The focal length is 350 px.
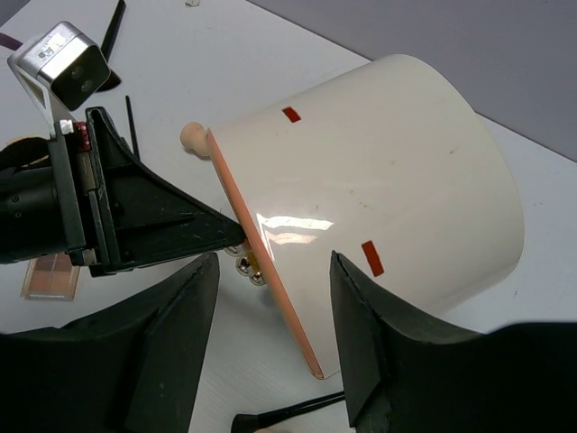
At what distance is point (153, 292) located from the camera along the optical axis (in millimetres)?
99

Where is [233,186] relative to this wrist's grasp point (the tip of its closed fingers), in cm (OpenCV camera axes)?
(-2.8, -3.9, 7.4)

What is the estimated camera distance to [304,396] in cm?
40.9

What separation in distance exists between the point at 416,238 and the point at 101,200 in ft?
0.63

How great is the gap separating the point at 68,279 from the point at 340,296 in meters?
0.47

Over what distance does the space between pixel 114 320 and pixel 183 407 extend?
0.04 m

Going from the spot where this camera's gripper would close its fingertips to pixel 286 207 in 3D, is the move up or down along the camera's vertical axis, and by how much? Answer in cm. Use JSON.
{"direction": "up", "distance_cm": 2.5}

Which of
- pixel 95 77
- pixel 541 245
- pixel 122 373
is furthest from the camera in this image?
pixel 541 245

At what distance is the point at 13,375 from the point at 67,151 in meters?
0.19

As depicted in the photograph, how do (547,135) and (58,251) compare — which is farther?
(547,135)

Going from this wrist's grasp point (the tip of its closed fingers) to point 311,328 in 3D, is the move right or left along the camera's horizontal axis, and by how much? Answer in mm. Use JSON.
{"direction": "right", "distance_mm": 20}

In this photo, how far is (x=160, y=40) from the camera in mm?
594

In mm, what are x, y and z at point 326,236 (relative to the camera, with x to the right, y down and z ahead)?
(23, 9, 211)

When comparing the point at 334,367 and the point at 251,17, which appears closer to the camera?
the point at 334,367

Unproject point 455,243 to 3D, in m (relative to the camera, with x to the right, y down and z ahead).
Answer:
(0.106, 0.014, 0.224)

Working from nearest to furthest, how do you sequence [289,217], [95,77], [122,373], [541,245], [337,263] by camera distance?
[122,373] → [337,263] → [289,217] → [95,77] → [541,245]

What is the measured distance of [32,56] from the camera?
21.0cm

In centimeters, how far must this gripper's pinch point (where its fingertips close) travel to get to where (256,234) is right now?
6.3

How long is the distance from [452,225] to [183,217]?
6.69 inches

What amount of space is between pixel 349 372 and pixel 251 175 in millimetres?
146

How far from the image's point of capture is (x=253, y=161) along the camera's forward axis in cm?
23.0

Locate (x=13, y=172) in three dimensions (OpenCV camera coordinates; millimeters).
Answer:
(-168, -30, 213)

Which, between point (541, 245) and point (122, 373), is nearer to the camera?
point (122, 373)

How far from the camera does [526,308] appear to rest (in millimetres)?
425

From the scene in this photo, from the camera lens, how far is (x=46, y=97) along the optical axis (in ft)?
0.68

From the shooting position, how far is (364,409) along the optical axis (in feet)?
0.28

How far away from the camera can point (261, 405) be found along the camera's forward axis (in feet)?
1.34
